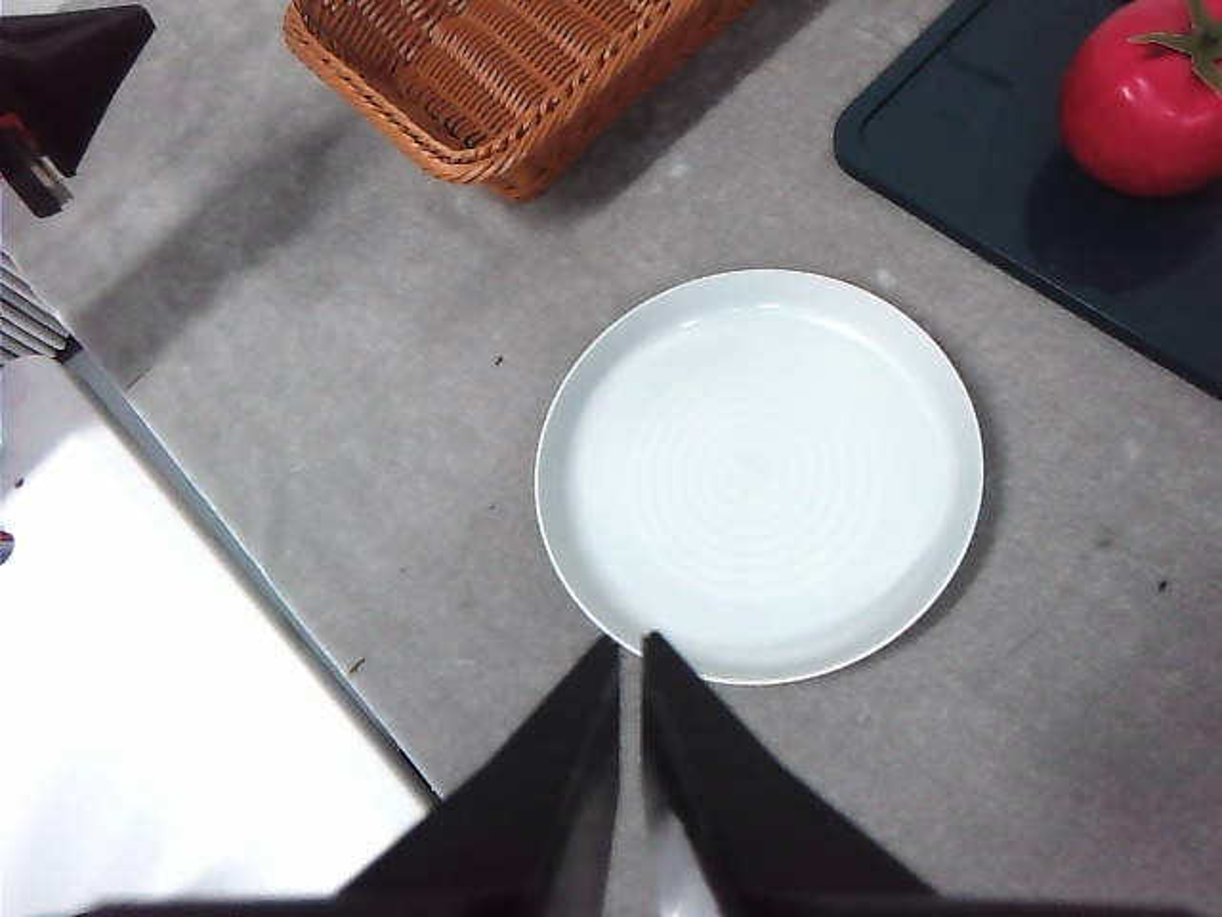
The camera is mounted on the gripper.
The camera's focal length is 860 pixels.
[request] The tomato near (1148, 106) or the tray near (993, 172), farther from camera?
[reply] The tray
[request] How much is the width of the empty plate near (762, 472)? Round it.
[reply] 19 centimeters
